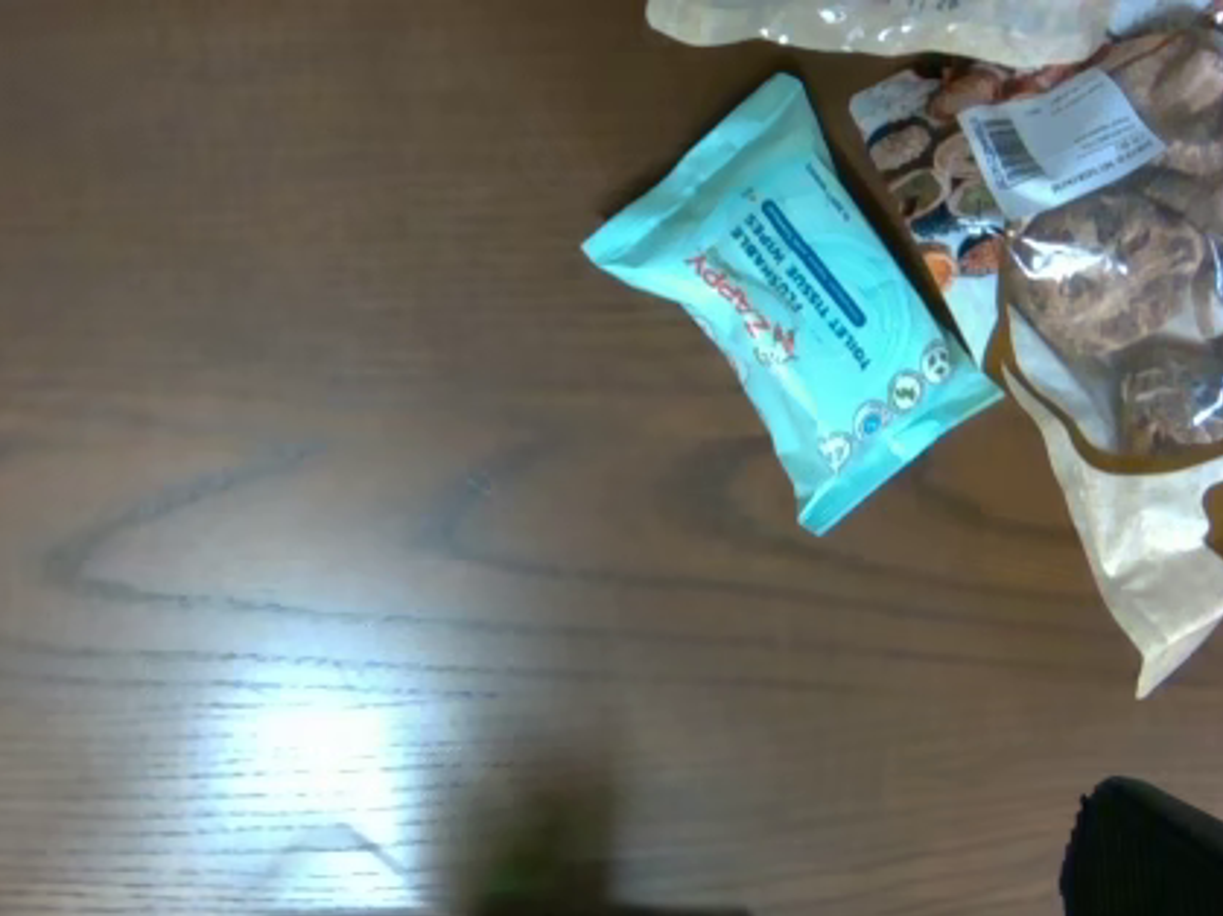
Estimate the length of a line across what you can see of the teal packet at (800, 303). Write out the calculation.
Physical size ≈ 12.6 cm
Endpoints: (685, 158), (921, 455)
Size in the image = √((921 − 685)² + (455 − 158)²) = 379 px
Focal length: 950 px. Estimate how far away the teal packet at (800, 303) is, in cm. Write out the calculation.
Depth = focal length × physical size ÷ size in the image = 950 × 12.6 ÷ 379 = 31.6 cm
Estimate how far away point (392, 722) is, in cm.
36.0
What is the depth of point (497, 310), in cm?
33.2
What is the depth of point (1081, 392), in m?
0.299
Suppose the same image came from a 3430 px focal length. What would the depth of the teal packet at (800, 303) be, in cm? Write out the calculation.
Depth = focal length × physical size ÷ size in the image = 3430 × 12.6 ÷ 379 = 114.0 cm
